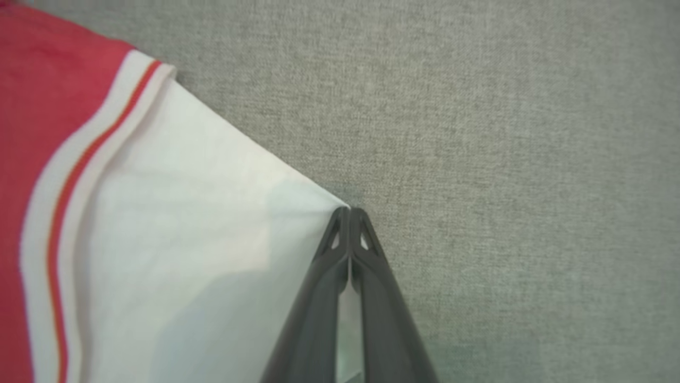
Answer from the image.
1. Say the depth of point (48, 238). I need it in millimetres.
Looks like 82 mm.
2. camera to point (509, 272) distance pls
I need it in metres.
About 0.102 m.
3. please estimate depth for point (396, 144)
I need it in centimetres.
It's roughly 10.0 cm from the lens.
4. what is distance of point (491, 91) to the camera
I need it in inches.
Approximately 4.1 in.
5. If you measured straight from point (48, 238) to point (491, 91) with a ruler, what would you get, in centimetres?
Just about 16.9 cm.
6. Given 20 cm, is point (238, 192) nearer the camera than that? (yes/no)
yes
